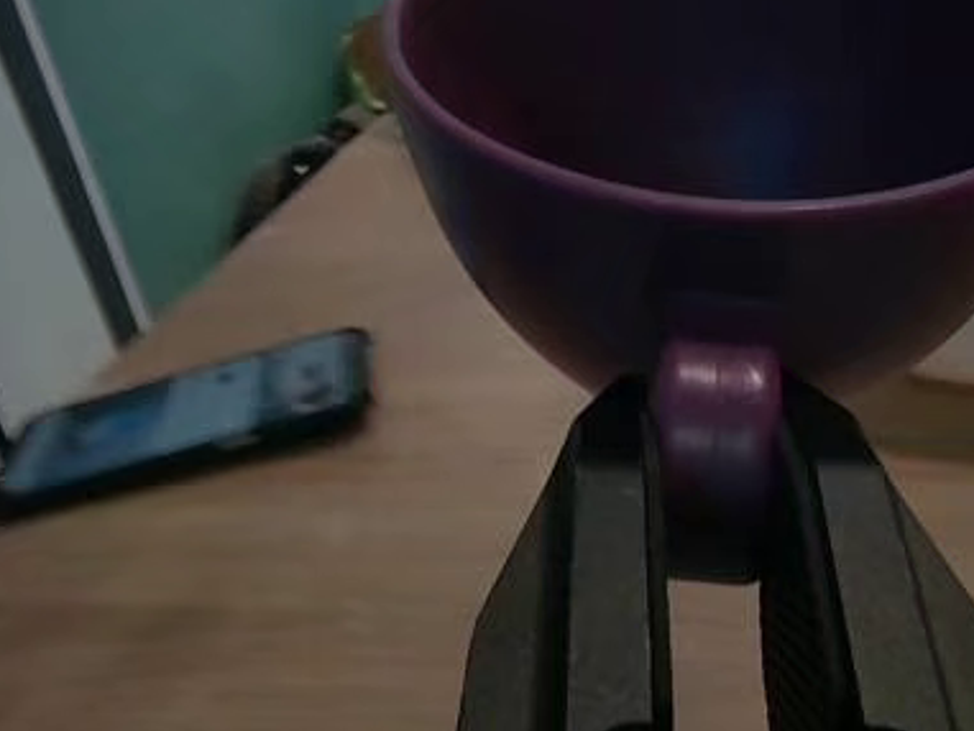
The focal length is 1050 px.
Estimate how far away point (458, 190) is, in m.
0.112
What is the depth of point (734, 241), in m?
0.097
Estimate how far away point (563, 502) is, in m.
0.082
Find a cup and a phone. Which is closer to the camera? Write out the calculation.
Cup: at (740, 129), depth ≈ 17.7 cm
Phone: at (302, 389), depth ≈ 44.2 cm
Depths: 17.7 < 44.2
Closer to the camera: cup
